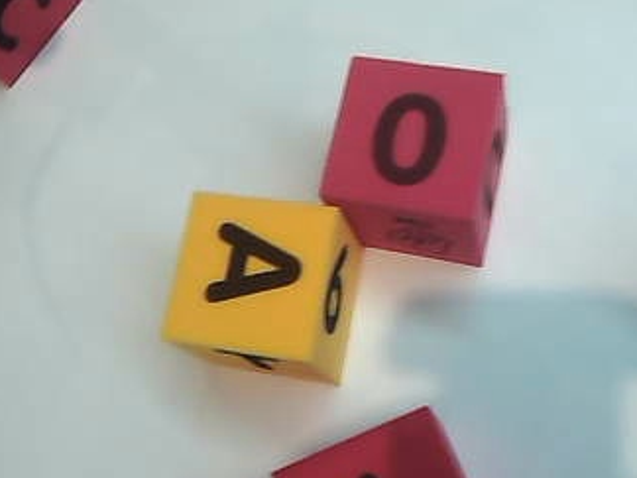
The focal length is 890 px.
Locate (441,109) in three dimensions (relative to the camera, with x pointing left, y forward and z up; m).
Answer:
(-0.039, 0.283, 0.041)

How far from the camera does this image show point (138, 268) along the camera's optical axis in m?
0.345

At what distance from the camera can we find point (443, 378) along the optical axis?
307 millimetres

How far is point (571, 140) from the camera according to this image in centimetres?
32.3

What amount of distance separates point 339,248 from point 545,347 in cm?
7.9

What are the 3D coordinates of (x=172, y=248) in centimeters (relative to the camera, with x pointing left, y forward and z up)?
(5.7, 34.4, -0.4)

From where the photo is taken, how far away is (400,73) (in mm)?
290

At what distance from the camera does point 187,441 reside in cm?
31.9

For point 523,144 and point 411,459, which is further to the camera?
point 523,144

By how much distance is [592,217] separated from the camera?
0.313m

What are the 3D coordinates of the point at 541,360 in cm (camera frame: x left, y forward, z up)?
(-7.5, 30.2, -4.1)

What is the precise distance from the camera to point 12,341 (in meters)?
0.347

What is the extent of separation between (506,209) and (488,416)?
0.242 feet

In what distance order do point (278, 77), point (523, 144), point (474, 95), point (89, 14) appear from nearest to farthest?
point (474, 95) < point (523, 144) < point (278, 77) < point (89, 14)

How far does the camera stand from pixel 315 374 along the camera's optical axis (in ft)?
0.973

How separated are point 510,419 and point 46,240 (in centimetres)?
19.2

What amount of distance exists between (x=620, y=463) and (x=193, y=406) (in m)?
0.147

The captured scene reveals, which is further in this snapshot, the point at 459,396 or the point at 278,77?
the point at 278,77

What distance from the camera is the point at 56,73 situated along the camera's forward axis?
0.382 m

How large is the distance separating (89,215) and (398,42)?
14.0 cm

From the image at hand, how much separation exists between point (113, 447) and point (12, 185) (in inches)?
4.68

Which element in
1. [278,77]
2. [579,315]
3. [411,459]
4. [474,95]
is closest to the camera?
[411,459]
